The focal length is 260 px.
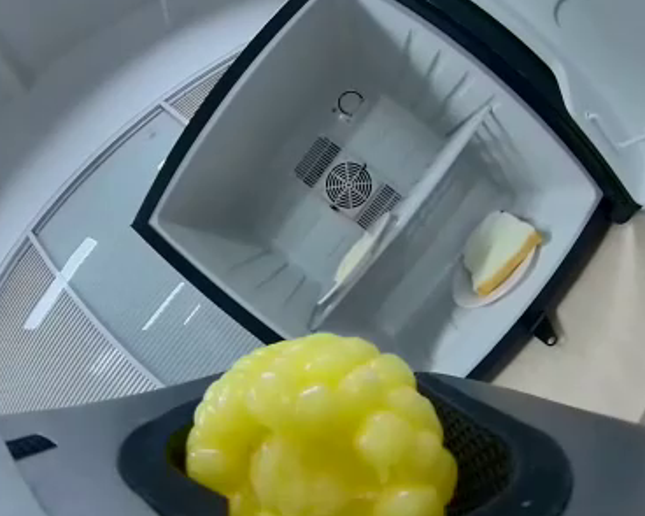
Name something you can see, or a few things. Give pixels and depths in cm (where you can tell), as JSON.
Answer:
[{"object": "open fridge", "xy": [372, 181], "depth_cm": 43.6}, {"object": "corn", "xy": [323, 458]}]

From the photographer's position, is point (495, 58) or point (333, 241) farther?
point (333, 241)

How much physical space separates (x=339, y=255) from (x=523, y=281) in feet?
0.964

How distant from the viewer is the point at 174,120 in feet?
4.612

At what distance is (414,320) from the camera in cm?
43.7

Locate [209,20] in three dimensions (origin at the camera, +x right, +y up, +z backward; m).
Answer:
(-0.956, 1.912, -1.617)

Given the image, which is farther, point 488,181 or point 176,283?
point 176,283

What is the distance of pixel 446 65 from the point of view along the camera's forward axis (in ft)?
0.792

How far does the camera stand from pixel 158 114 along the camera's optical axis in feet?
4.564

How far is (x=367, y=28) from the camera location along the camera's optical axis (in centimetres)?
26.4

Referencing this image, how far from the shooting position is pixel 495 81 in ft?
0.693

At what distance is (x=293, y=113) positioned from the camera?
384 millimetres

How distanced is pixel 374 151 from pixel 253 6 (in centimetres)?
247.1

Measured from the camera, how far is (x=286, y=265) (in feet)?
1.493

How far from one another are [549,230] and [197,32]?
2.509 metres

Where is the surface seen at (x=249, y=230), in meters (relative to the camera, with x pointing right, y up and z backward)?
(-0.127, 0.047, -0.454)

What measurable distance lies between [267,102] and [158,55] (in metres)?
2.074

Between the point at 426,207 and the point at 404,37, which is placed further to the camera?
the point at 426,207
